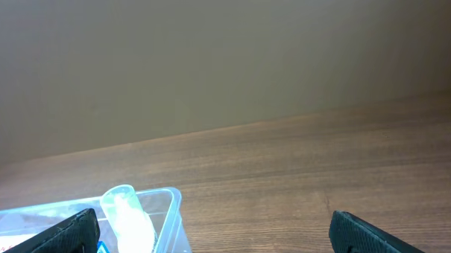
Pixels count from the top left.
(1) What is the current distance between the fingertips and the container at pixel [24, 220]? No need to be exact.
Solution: ~35 cm
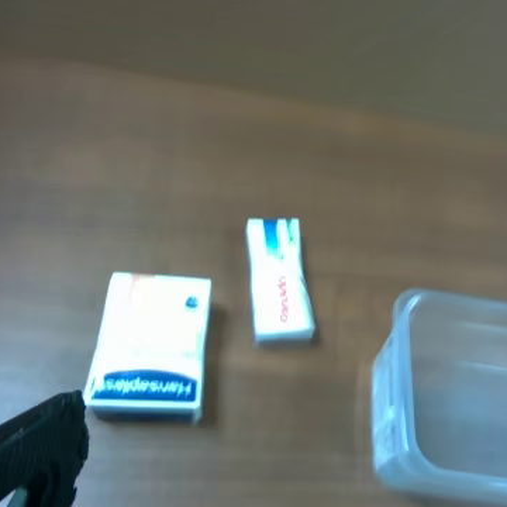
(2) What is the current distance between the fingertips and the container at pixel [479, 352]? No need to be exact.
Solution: ~35 cm
